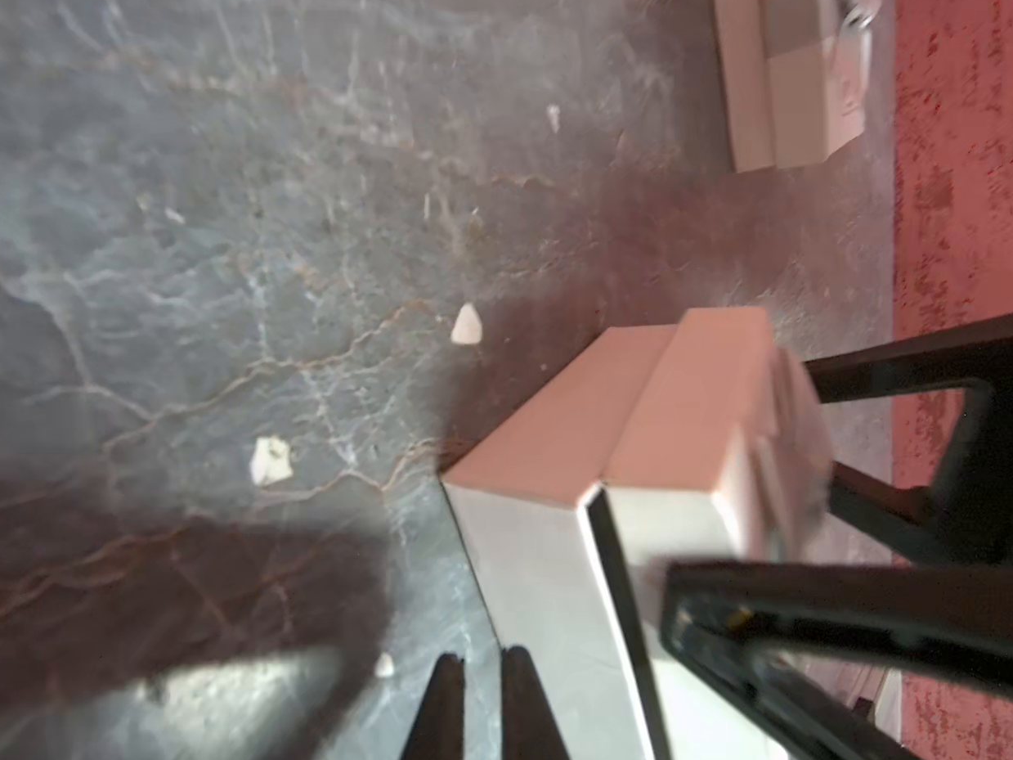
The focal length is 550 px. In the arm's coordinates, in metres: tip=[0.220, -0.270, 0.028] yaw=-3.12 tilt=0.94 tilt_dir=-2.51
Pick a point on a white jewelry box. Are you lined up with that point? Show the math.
White jewelry box: pixel (556, 524)
Spot straight below the gripper: (414, 643)
Offset right in the picture ≈ 0.008 m
Offset up in the picture ≈ 0.025 m
Picture right, in the arm's axes = (cos(yaw), sin(yaw)) = (cos(-3.12), sin(-3.12)) = (-1.000, -0.022)
Picture up, in the arm's axes = (-sin(yaw), cos(yaw)) = (0.022, -1.000)
Move = offset right × picture right + offset up × picture up = 0.008 × (-1.000, -0.022) + 0.025 × (0.022, -1.000) = (-0.007, -0.025) m
Goal = tip + move = (0.220, -0.270) + (-0.007, -0.025) = (0.213, -0.295) m
Length of the move = √((-0.007)² + (-0.025)²) = 0.026 m
Lined up (within 0.02 m)? 0.026 ≥ 0.02, so no
